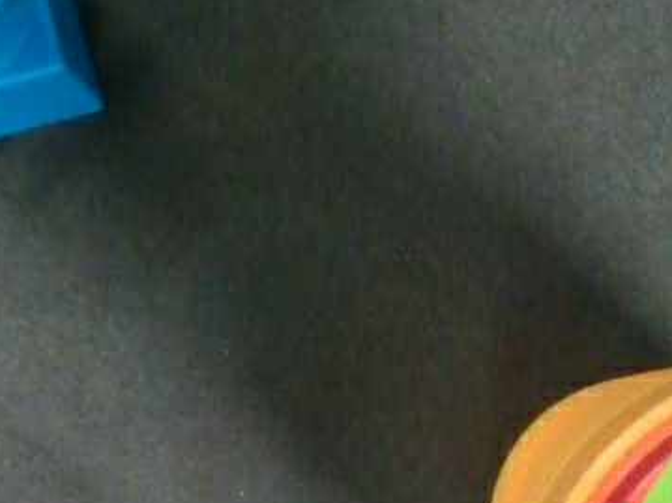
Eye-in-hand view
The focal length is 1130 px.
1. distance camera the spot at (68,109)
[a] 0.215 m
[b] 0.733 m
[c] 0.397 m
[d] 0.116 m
[a]
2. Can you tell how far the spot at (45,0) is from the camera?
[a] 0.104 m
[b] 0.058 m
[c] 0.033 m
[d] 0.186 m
[d]
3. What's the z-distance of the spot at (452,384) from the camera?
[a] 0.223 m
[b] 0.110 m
[a]
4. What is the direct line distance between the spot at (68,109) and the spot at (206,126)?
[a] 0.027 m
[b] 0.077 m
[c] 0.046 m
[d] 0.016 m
[a]
